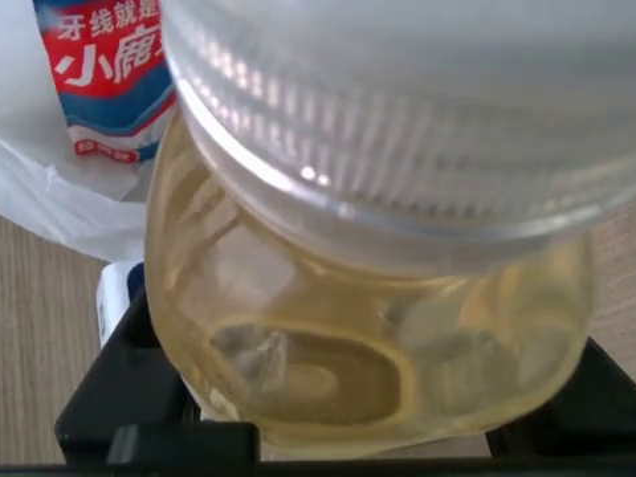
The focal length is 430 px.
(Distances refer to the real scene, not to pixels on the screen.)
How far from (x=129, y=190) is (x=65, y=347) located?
117mm

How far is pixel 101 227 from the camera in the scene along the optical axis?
23.2cm

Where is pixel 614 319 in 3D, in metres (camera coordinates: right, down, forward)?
(0.212, 0.059, 0.324)

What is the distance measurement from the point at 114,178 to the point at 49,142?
0.154 feet

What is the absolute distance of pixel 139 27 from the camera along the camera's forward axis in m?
0.255

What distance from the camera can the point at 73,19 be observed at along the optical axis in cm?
22.0

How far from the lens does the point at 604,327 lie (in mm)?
324

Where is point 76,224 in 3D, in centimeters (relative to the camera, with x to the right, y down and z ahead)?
(-13.4, -0.8, 23.0)

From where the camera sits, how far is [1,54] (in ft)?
0.803

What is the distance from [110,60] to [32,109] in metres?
0.066

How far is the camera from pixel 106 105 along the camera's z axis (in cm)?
27.9

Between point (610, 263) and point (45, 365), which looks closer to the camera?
point (45, 365)

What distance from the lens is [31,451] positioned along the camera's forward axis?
22.3 cm

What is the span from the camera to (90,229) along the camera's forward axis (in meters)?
0.232

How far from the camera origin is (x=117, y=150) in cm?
31.8

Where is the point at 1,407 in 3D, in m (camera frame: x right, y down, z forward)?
(-0.174, 0.093, 0.225)

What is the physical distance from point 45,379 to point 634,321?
0.392 m

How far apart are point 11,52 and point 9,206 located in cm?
9.4

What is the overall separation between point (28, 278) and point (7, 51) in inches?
5.50

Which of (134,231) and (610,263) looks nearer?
(134,231)
